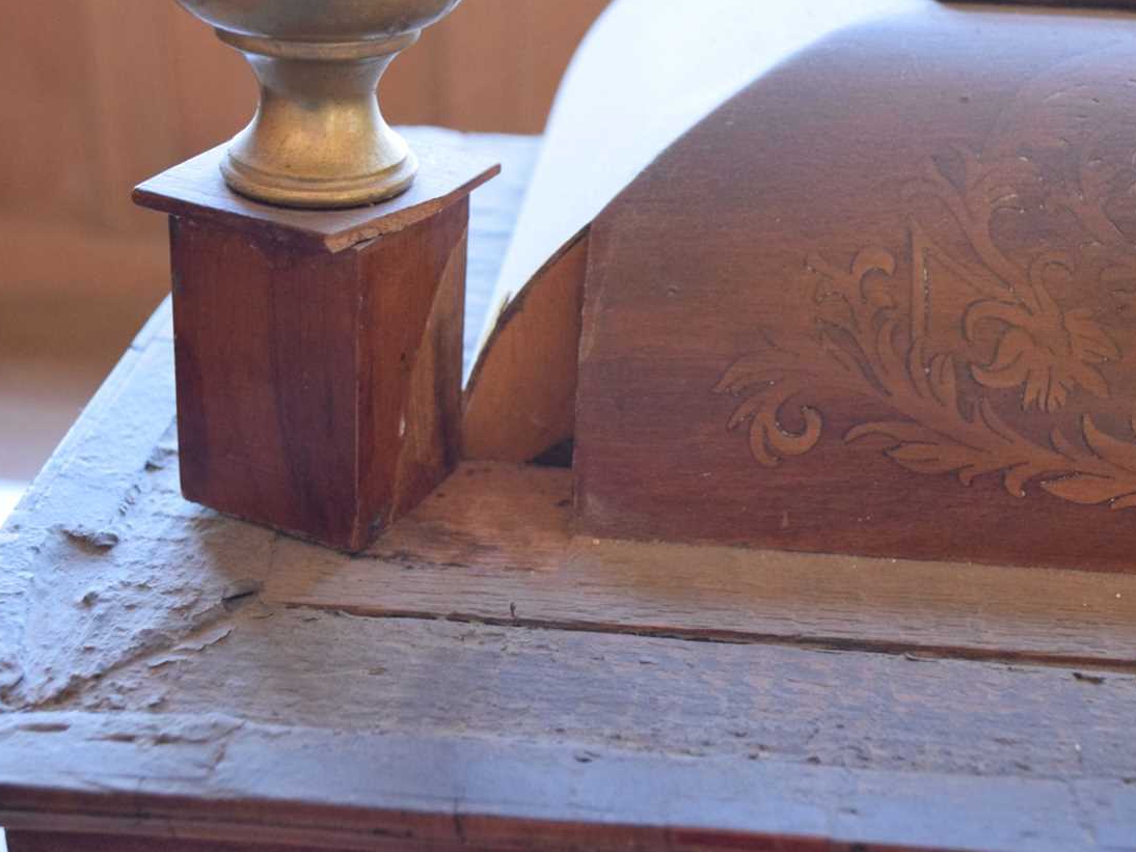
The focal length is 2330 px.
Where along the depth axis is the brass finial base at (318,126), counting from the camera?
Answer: 39.0 cm or so.
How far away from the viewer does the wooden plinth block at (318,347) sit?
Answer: The wooden plinth block at (318,347) sits about 38.9 cm away.
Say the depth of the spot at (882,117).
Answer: 39.3 cm or so.
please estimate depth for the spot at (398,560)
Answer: About 40.2 cm.
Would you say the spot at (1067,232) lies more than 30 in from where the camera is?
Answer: No
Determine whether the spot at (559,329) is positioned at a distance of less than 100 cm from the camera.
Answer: Yes
